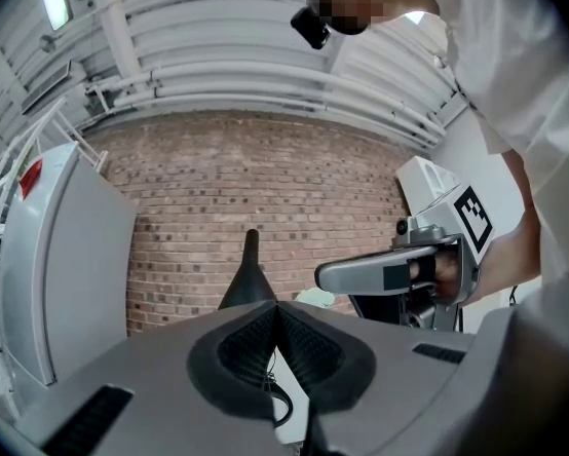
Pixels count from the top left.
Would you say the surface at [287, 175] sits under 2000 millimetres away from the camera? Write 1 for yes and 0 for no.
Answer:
1
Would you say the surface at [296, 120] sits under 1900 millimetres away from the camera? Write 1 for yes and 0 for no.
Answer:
1
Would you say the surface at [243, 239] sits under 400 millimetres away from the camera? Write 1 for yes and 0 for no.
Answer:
0
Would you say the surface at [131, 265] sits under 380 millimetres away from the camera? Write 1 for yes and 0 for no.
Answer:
0
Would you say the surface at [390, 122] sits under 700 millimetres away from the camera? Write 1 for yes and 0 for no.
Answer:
0
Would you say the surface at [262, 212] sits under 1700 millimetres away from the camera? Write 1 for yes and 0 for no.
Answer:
1
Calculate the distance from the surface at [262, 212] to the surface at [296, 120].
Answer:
~1021 millimetres
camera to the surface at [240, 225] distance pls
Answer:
~888 millimetres
